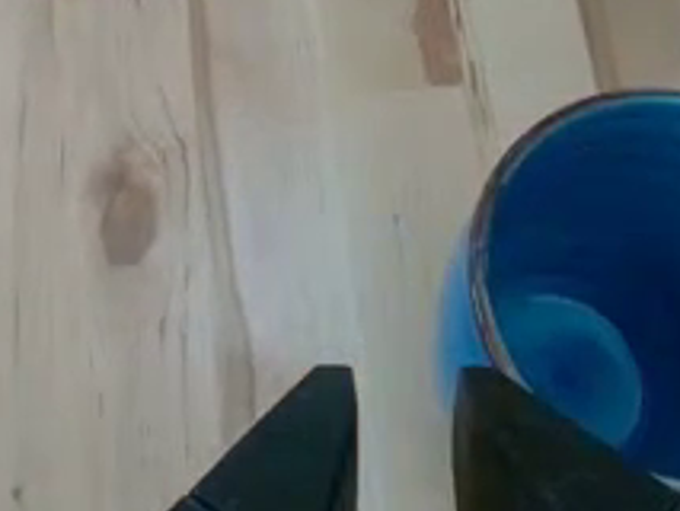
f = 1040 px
Q1. Could you estimate how far the point at column 4, row 196 is from the camera?
A1. Roughly 315 millimeters

Q2. How much distance lies between the blue mug at column 675, row 292 and the point at column 646, row 263, point to point?
A2. Roughly 11 millimeters

Q3. Can you tell me which is farther away, the blue mug at column 675, row 292 or the point at column 515, row 23?
A3. The point at column 515, row 23

Q4. What's the z-distance of the point at column 282, row 132 from the camera?
A4. Roughly 330 millimeters

Q5. Give an estimate of the distance between the point at column 126, row 349 and the point at column 282, row 132.
A5. Roughly 85 millimeters

Q6. Report the depth value at the point at column 126, row 349.
A6. Roughly 302 millimeters

